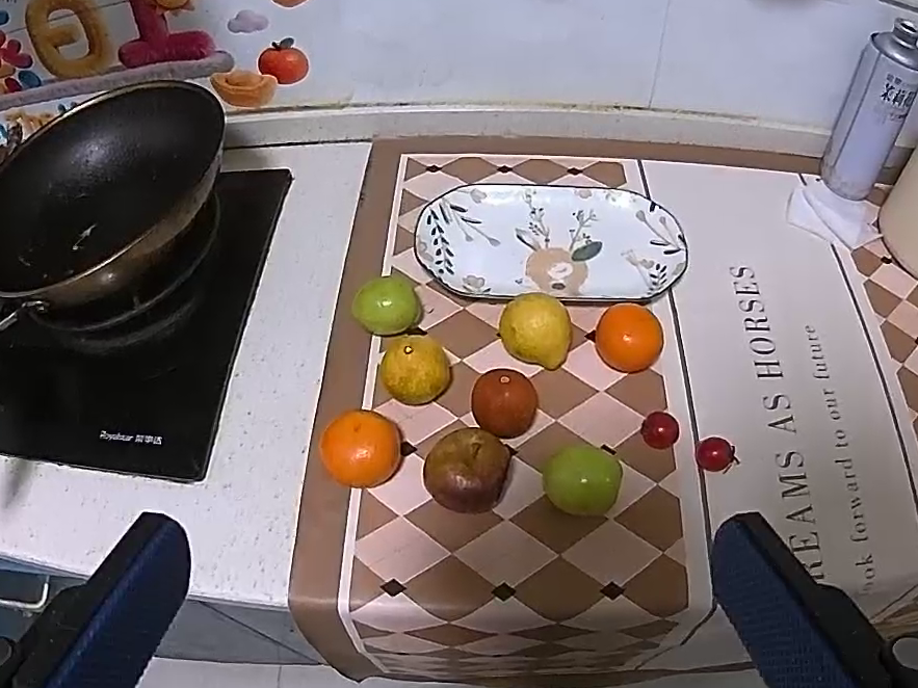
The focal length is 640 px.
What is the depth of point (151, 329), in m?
0.577
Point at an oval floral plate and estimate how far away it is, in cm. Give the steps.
Pixel: (497, 241)
Endpoints: (415, 239), (685, 245)
Apparent span = √((685 - 415)² + (245 - 239)²) = 270 px
Real span ≈ 27.2 cm
Distance = focal length × real span / apparent span = 640 × 27.2 / 270 = 64.5 cm
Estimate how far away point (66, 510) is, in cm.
47.5
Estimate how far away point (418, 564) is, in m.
0.452
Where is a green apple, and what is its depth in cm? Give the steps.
Pixel: (388, 302)
Endpoints: (354, 317), (418, 295)
Apparent span = √((418 - 354)² + (317 - 295)²) = 68 px
Real span ≈ 5.8 cm
Distance = focal length × real span / apparent span = 640 × 5.8 / 68 = 54.6 cm
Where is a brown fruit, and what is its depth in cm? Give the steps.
Pixel: (503, 396)
Endpoints: (472, 392), (534, 412)
Apparent span = √((534 - 472)² + (412 - 392)²) = 65 px
Real span ≈ 5.2 cm
Distance = focal length × real span / apparent span = 640 × 5.2 / 65 = 51.2 cm
